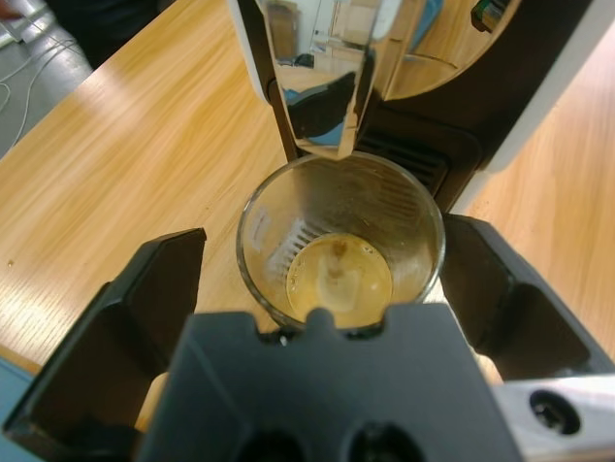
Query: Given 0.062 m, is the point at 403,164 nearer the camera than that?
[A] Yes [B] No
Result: B
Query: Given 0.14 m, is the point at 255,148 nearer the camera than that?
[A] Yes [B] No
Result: B
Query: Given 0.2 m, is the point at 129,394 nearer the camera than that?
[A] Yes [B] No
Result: A
